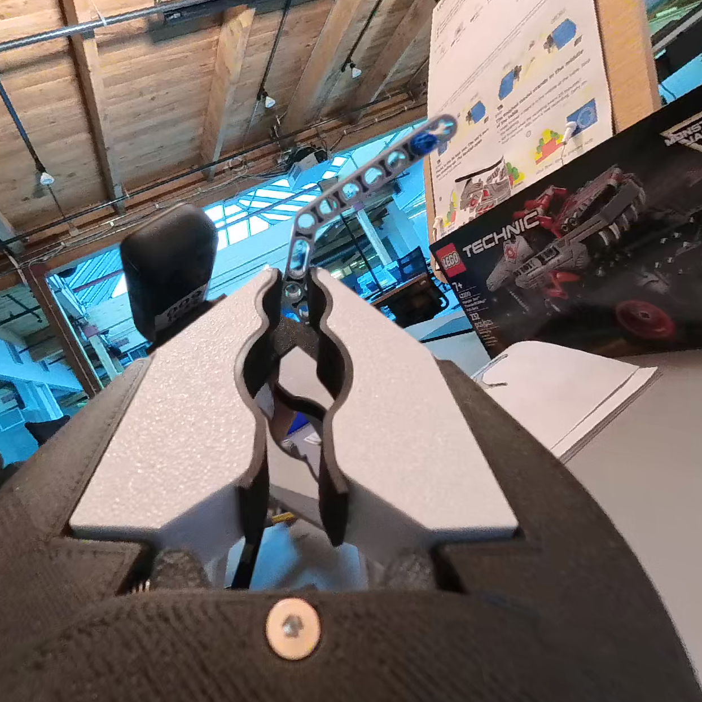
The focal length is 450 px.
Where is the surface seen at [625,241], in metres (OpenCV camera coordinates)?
(0.170, -0.071, 0.308)

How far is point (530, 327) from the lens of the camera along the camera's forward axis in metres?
0.41

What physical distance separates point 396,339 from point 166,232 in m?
0.14

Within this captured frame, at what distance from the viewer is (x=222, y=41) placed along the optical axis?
3.66 m

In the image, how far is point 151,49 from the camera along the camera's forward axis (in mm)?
3347

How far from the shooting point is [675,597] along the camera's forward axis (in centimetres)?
16.2

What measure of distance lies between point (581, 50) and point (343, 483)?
52.4cm

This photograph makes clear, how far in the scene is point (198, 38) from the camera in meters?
3.54

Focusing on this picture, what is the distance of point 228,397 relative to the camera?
0.273 feet

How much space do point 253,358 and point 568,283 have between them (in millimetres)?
320

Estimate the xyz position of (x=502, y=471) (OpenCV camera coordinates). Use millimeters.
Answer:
(23, 18, 77)

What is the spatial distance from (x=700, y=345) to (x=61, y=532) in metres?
0.35

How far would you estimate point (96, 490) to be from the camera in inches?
2.58

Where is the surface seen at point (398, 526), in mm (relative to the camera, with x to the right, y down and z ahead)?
(6, 25, 69)

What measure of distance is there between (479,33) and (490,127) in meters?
0.14

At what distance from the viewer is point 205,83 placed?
4.15 meters

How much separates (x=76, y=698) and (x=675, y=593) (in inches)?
7.00

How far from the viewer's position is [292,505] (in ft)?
0.72
